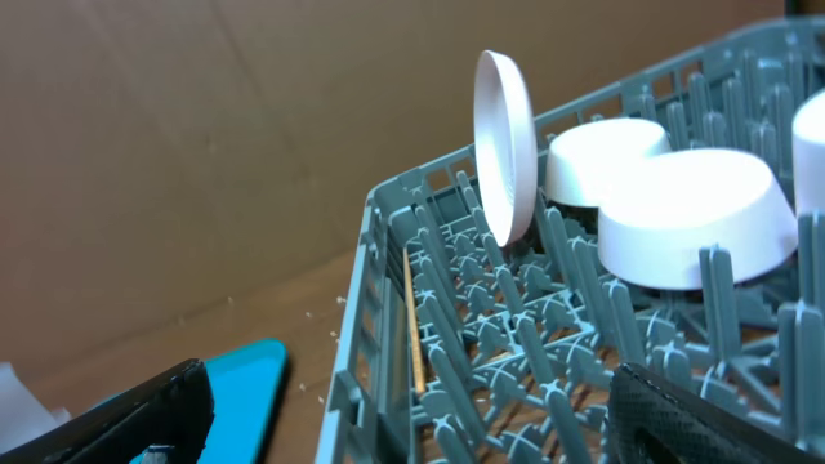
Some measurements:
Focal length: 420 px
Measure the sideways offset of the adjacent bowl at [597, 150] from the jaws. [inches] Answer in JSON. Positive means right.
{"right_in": 6.4}
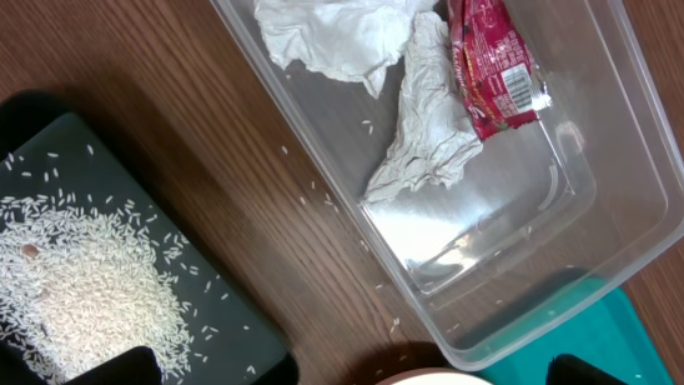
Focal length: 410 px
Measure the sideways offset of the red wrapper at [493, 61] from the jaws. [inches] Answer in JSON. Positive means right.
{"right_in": 3.8}
